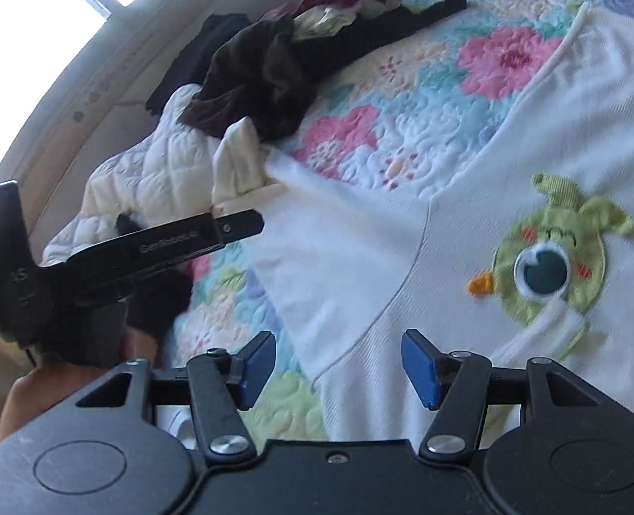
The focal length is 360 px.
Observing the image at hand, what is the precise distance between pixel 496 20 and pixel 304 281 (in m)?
0.470

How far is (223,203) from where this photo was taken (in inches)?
20.61

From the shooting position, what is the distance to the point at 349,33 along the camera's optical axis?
1.731 feet

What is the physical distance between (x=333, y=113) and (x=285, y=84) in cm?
8.8

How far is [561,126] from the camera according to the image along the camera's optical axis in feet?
0.926

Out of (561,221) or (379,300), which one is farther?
(379,300)

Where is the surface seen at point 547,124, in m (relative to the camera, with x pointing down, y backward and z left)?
(-0.131, -0.292, -0.224)

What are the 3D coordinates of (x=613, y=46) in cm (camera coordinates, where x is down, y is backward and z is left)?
(-25.7, -27.7, -35.2)

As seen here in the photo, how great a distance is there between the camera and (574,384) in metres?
0.070

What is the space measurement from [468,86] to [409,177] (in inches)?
5.85

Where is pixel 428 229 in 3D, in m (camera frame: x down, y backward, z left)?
(-0.026, -0.323, -0.101)

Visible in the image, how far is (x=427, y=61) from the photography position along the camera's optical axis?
0.450m

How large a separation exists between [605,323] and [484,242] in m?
0.125

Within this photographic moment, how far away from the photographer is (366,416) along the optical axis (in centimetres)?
28.1

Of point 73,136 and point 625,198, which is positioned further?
point 73,136

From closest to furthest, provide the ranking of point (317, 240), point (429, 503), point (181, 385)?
point (429, 503) → point (181, 385) → point (317, 240)

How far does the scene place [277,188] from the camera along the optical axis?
48.1 centimetres

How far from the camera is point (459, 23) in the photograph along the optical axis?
0.454 m

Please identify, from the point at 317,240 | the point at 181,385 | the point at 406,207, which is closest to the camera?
the point at 181,385

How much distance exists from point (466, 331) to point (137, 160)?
64.3cm

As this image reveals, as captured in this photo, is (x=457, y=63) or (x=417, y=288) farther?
(x=457, y=63)

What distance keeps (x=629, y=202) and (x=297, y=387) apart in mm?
350

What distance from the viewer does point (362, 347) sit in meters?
0.315
